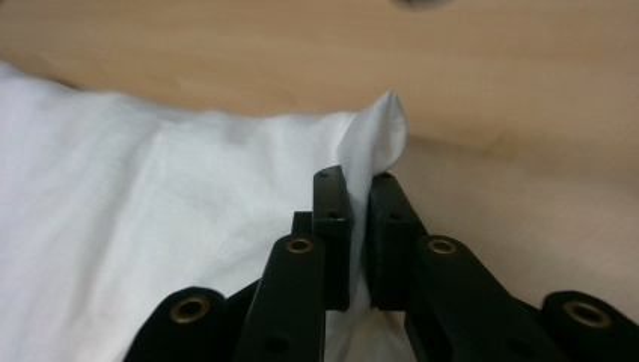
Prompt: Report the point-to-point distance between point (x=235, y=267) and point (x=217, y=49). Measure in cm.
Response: 16.5 centimetres

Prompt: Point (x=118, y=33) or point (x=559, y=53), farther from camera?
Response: point (x=118, y=33)

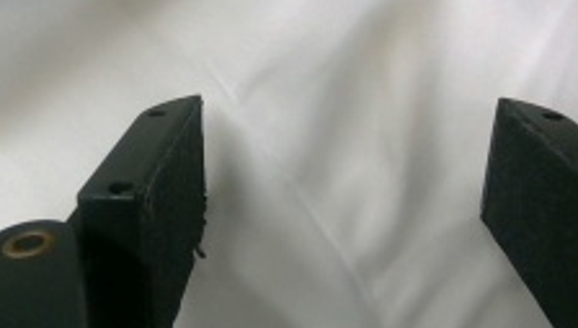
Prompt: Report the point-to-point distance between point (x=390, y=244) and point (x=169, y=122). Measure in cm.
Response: 7.8 centimetres

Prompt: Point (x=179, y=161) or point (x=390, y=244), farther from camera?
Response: point (x=390, y=244)

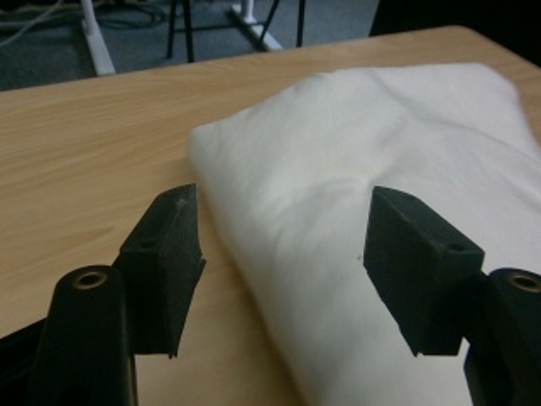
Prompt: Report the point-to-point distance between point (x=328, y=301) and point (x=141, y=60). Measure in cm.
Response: 161.4 centimetres

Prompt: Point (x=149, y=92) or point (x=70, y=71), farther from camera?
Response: point (x=70, y=71)

